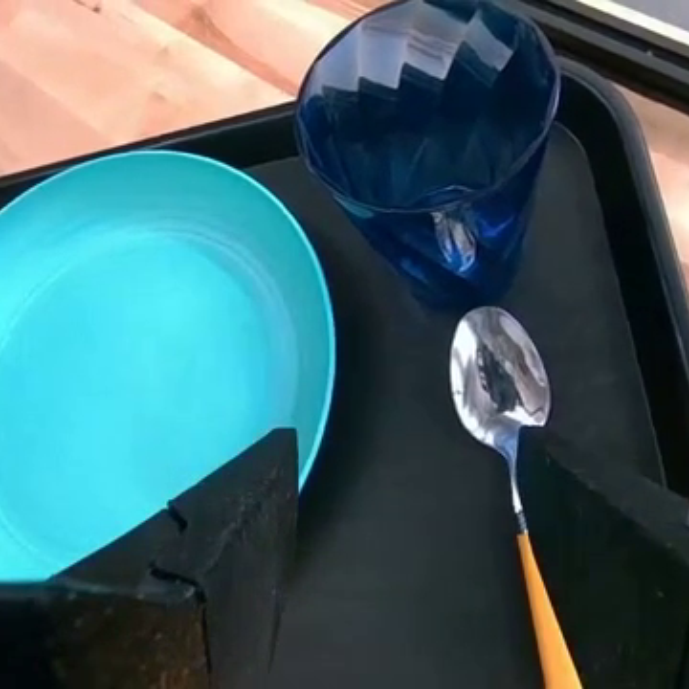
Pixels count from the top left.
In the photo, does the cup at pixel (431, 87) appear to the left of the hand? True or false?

False.

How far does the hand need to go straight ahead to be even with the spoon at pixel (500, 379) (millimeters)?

160

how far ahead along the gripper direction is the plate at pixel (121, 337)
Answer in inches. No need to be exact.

9

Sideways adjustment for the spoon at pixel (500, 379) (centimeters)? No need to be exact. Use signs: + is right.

+5

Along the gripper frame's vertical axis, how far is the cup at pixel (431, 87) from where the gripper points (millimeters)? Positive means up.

+65

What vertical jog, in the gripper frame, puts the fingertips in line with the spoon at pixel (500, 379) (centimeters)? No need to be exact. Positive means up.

-6

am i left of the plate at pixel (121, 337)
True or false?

False.

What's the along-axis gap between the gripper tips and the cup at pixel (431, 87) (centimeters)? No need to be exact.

16

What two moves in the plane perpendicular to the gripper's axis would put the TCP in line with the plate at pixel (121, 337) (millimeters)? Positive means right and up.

(-142, -63)

